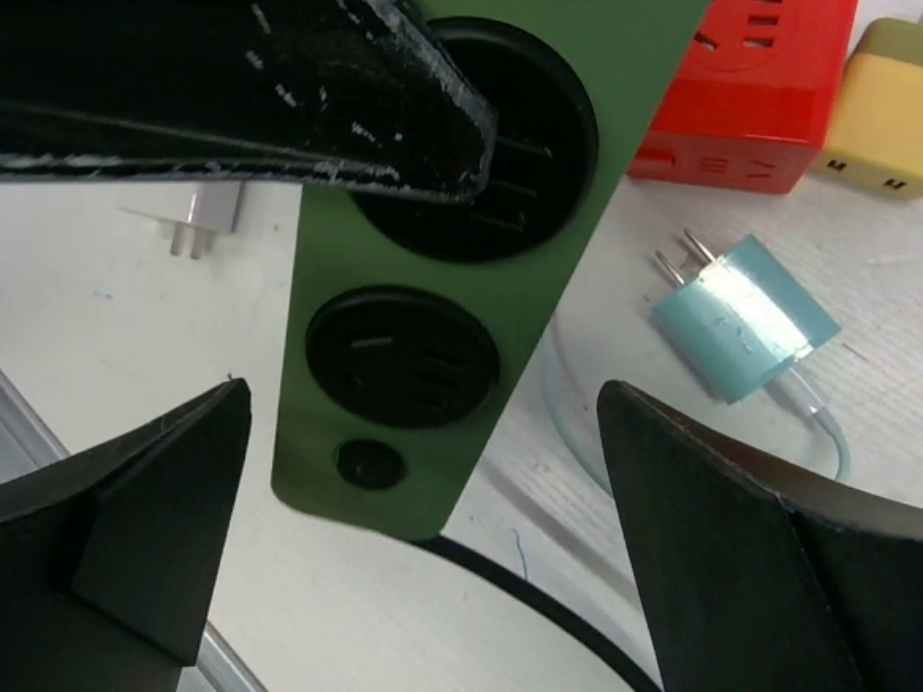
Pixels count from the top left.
<question>Which side of the image, left or right, is nearer to the yellow plug?</question>
<answer>right</answer>
<question>Measuring sideways from the red cube adapter, which edge of the frame, right or left, could a ruler reach in the shortest distance?</question>
<answer>right</answer>
